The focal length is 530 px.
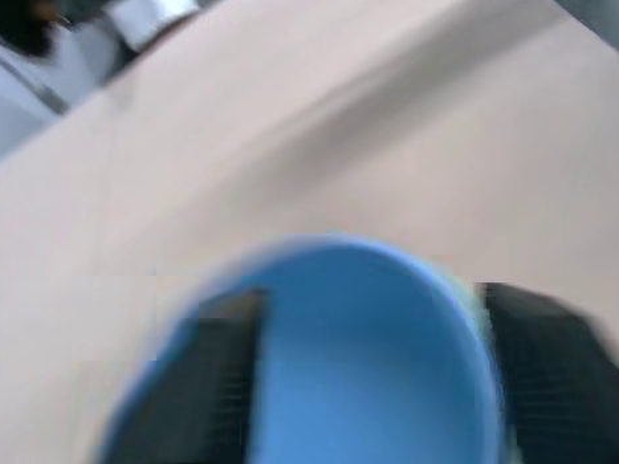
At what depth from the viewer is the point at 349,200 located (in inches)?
12.76

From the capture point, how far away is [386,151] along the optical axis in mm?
331

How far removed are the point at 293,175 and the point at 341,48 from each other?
13.4 cm

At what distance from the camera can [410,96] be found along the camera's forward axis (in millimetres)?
350

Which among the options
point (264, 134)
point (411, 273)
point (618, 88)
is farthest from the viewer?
point (264, 134)

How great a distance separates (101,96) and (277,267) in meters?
0.654

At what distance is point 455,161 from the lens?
11.62 inches

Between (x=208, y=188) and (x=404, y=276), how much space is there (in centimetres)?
27.9

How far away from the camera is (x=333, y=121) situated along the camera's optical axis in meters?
0.383

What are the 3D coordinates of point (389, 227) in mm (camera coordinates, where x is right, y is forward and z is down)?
(45, 293, -2)

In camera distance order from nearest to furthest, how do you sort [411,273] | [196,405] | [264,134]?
[196,405], [411,273], [264,134]

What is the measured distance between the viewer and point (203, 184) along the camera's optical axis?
431mm

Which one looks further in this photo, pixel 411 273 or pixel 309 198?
pixel 309 198

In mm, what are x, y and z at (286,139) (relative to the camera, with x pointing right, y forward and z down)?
(-17, 401, -70)

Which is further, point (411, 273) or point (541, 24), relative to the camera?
point (541, 24)

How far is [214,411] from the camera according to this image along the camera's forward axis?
0.066 meters

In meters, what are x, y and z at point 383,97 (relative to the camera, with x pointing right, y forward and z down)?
(0.051, 0.365, -0.093)

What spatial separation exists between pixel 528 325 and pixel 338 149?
0.952 feet

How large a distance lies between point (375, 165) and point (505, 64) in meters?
0.099

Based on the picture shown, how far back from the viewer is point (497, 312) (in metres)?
0.089

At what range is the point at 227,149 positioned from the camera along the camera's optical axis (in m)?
0.442

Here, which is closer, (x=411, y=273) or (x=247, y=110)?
(x=411, y=273)

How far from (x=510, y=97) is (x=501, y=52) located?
43 millimetres
